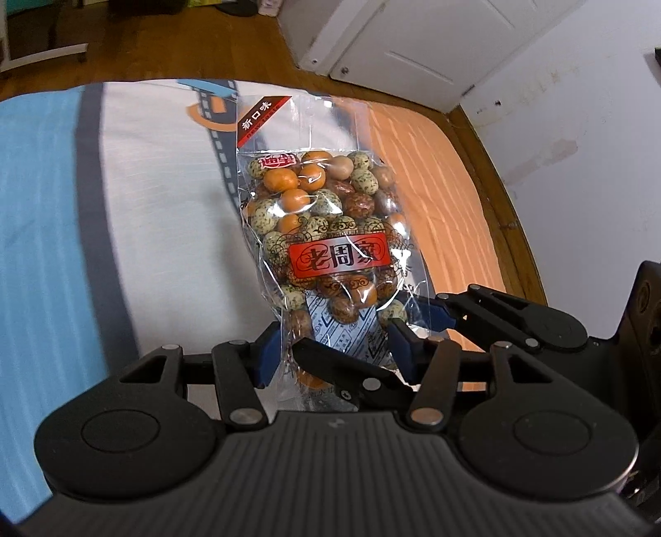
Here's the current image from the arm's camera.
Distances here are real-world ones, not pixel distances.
how far between pixel (403, 43) and pixel (413, 126) Roughly 891 millimeters in a straight line.
How far into the scene is the bed at (157, 215), counting from the camera? Maybe 248 millimeters.
Work out how much farther pixel (508, 88) lies from the camera than pixel (223, 15) does. Pixel (508, 88) is 252 millimeters farther back.
Quick one: pixel (413, 126) or the peanut snack bag at (326, 232), which is farther out from the camera? Pixel (413, 126) is more distant.
Would you say pixel (538, 82) is behind pixel (488, 335), depth-wise, from the camera's view? Yep
Tell me the distance between the camera and pixel (403, 43). 1070 millimeters, roughly.
Say the depth of pixel (118, 238). The camera is 223 millimeters from pixel (118, 238).
